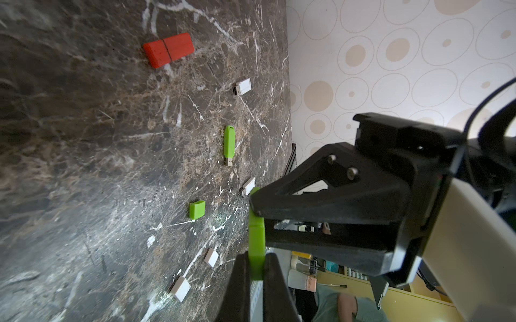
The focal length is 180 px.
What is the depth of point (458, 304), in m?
0.083
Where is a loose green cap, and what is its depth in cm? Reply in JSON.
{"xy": [197, 213], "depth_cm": 20.6}
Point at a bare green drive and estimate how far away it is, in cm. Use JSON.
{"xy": [229, 142], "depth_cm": 26.1}
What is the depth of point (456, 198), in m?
0.088
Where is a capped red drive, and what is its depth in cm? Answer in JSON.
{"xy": [168, 50], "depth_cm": 15.9}
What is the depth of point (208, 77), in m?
0.224
